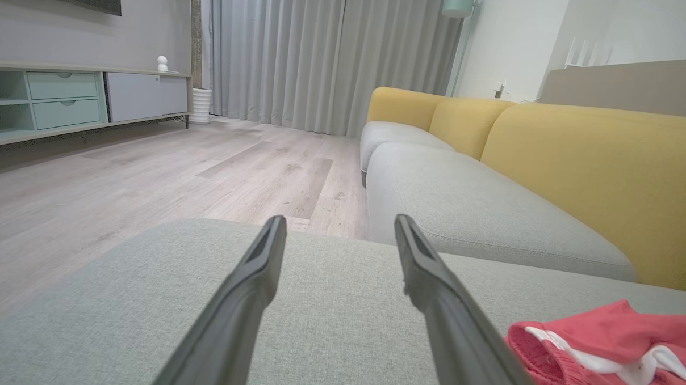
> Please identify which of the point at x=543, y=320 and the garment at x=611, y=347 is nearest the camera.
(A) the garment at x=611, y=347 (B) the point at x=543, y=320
(A)
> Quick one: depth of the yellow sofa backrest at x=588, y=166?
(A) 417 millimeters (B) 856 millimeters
(B)
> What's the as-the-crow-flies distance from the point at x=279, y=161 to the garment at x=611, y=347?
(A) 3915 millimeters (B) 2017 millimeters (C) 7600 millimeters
(B)
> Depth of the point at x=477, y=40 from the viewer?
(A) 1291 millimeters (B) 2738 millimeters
(B)
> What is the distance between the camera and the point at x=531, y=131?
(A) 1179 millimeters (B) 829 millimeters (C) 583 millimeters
(A)
